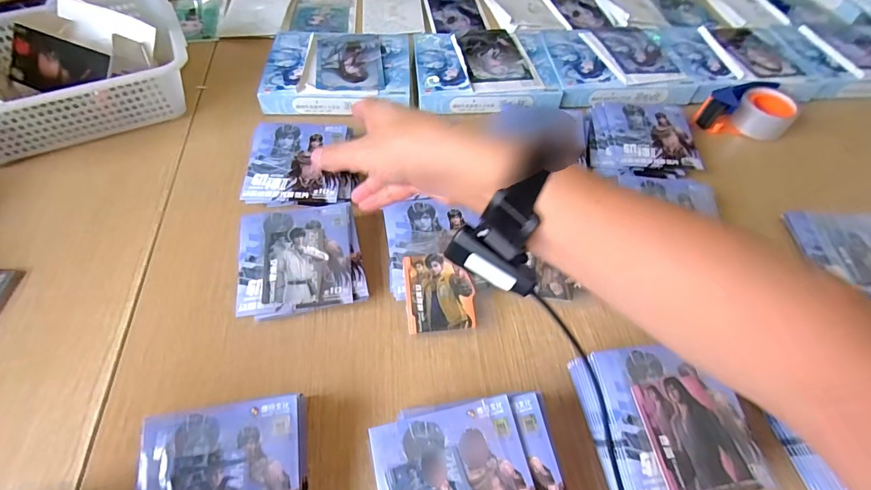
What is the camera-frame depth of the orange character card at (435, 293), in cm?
52.2
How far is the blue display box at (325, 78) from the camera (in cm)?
76.3
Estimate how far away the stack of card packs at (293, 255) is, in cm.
53.8
